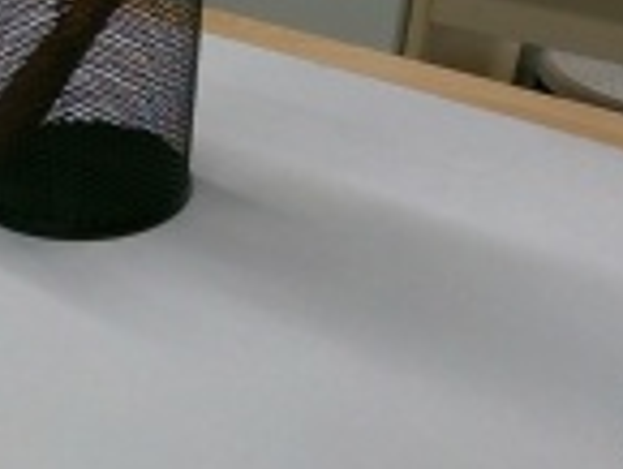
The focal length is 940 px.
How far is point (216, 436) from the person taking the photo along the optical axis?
0.231 meters

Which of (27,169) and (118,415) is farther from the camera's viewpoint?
(27,169)

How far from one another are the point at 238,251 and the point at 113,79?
0.231 ft

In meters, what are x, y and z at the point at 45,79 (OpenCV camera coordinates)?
(-0.080, -0.047, 0.273)

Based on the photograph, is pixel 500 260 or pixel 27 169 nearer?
pixel 27 169

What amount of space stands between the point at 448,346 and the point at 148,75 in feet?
0.392

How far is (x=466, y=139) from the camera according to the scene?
0.407 metres

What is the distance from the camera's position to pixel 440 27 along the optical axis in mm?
1598

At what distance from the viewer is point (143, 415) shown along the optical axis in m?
0.234

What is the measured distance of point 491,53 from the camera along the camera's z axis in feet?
6.152

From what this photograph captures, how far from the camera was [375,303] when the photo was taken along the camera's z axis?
293 mm

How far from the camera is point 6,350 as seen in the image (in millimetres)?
246

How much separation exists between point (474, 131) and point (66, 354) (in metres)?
0.227

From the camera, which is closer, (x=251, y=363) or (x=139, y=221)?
(x=251, y=363)

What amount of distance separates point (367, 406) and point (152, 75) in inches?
4.66

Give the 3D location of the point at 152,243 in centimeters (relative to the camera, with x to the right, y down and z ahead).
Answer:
(-5.3, 0.3, 30.6)

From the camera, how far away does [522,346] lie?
0.284 metres
